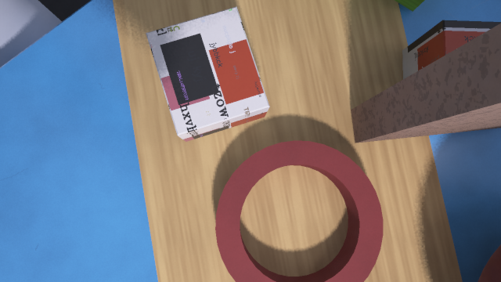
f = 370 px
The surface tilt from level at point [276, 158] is 0°.
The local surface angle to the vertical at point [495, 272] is 17°.
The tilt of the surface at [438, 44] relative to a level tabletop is 90°.
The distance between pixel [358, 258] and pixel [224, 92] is 13.3 cm.
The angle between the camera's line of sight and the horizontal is 84°.
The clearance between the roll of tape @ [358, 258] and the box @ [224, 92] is 2.2 cm.
